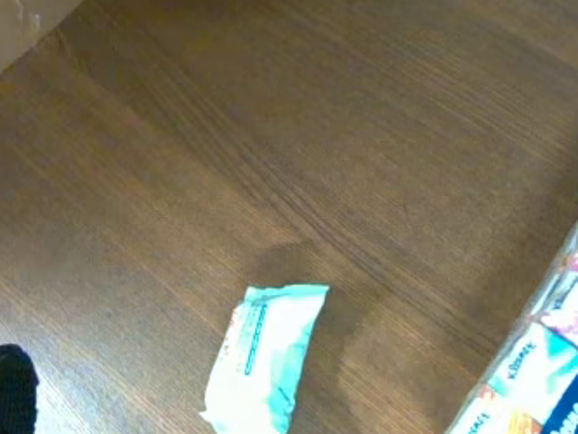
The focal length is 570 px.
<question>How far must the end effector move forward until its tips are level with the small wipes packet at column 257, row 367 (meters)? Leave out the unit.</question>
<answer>0.219</answer>
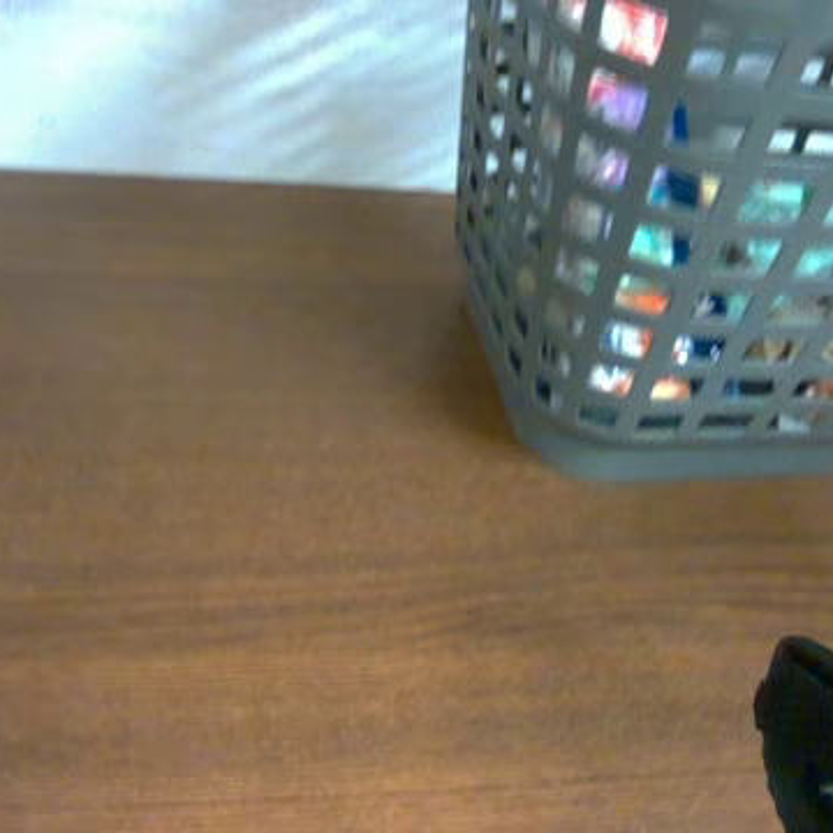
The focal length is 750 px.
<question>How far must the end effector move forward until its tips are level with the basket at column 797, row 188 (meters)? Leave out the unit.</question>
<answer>0.205</answer>
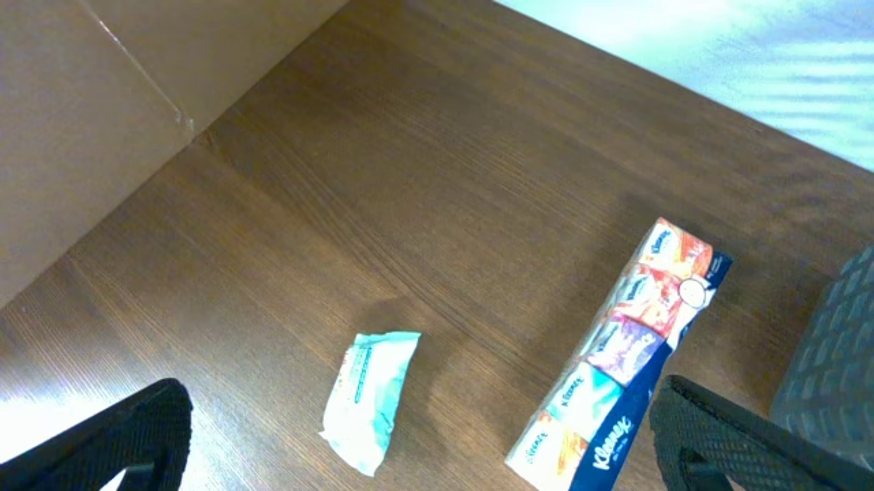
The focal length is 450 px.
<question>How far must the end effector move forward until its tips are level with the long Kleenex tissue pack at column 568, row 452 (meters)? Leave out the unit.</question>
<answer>0.170</answer>
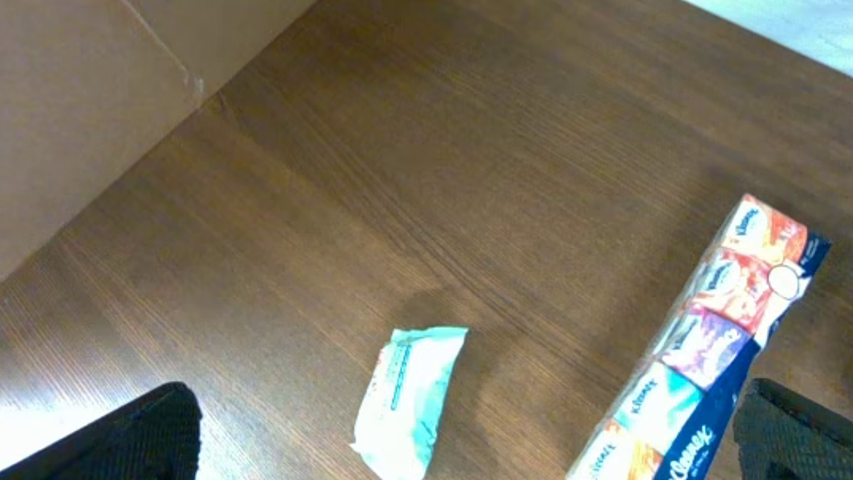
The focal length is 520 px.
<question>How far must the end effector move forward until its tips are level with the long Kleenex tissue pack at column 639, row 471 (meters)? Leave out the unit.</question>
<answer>0.169</answer>
